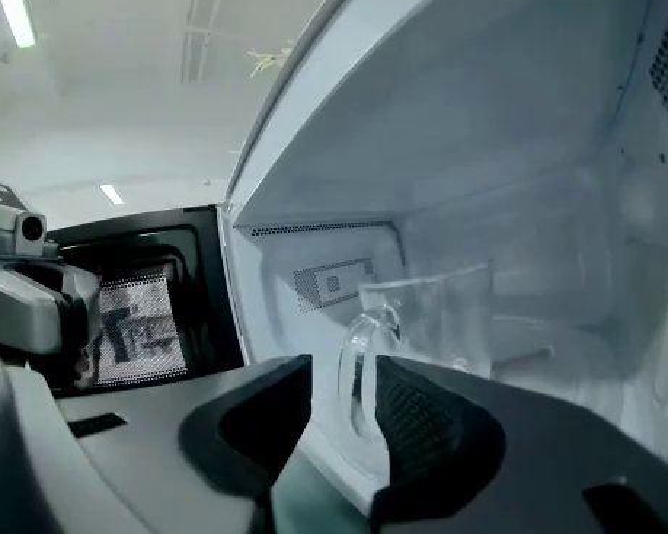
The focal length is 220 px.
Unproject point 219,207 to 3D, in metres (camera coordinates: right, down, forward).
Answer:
(-0.116, -0.058, 0.203)

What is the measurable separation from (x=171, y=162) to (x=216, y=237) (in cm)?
264.5

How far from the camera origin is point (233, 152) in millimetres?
2304

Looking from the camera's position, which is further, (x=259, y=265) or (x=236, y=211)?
(x=259, y=265)

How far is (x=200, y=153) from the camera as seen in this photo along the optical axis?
2103 millimetres

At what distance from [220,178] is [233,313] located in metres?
2.599

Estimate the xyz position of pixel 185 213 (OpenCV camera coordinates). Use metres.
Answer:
(-0.146, -0.050, 0.190)

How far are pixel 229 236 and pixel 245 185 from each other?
78 millimetres

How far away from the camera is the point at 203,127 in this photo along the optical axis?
2070mm

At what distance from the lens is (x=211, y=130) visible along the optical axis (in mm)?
2126

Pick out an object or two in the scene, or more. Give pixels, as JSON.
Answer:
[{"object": "microwave", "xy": [566, 93]}, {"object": "glass cup", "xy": [450, 317]}]

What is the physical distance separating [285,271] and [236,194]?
4.22 inches

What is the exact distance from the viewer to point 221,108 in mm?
2137

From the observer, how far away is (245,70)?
2059 mm

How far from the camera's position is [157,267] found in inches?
7.34

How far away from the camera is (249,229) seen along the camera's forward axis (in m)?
0.222
